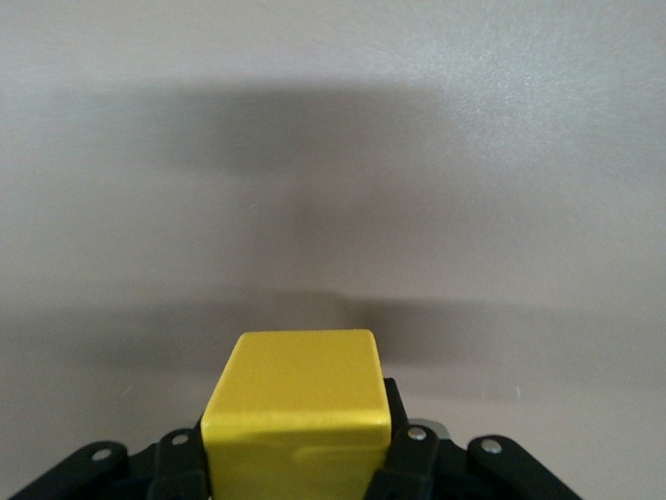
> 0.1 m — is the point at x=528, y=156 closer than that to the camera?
no
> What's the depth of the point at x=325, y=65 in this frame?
It's about 16 cm away.
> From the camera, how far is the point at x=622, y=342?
Around 18 cm.
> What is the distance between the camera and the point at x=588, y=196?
Around 17 cm.
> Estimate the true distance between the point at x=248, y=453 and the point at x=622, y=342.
Around 17 cm, point to point.
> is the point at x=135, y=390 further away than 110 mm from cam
yes
